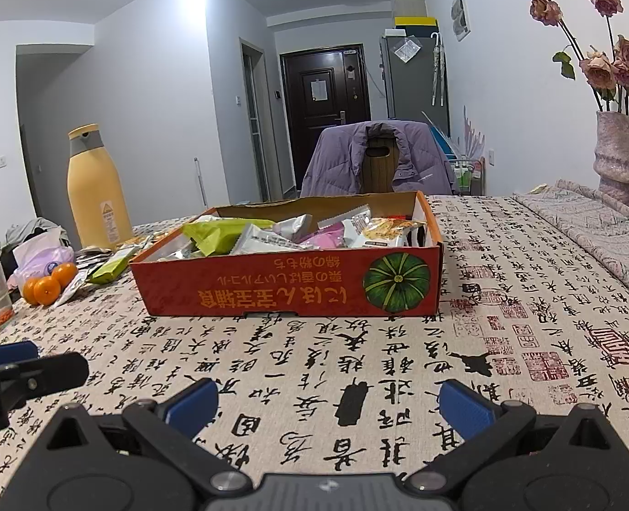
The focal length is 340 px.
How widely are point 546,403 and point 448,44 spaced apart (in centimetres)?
305.5

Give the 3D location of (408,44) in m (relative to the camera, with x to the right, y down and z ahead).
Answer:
(0.812, -1.965, 2.594)

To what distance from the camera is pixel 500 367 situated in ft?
0.724

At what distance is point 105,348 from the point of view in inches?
12.45

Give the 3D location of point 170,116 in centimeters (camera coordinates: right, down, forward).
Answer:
(-130.2, -129.1, 270.9)

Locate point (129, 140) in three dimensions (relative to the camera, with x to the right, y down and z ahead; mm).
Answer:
(-1783, -1170, 2826)

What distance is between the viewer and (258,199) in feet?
12.078

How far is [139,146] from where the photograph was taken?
9.323ft

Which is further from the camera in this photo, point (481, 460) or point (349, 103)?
point (349, 103)

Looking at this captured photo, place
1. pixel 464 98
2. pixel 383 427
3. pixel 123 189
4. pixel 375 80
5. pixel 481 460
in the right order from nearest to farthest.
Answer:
pixel 481 460 → pixel 383 427 → pixel 464 98 → pixel 123 189 → pixel 375 80

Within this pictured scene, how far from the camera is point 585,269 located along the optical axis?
343mm

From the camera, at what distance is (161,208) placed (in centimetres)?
304.3

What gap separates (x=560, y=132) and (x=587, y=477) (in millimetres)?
1316

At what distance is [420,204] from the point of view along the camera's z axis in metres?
0.430

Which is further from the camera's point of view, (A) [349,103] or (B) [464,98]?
(A) [349,103]

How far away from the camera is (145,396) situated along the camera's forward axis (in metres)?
0.241

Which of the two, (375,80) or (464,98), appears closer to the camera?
(464,98)

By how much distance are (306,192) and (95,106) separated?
9.565 feet

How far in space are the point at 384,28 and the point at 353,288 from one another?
4.942 m

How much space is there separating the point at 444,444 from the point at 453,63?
295.7 cm

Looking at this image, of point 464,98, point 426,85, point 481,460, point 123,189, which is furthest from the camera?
point 123,189

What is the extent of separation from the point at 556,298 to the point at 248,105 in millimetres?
3834

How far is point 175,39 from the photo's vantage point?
2426 mm
